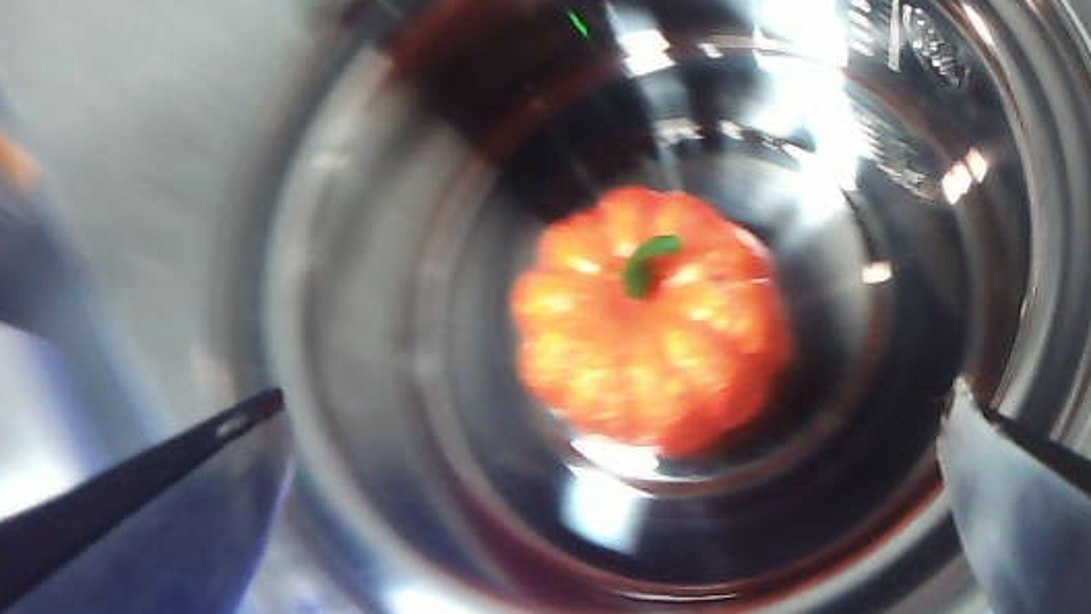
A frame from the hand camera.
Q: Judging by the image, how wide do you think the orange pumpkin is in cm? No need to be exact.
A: 9 cm.
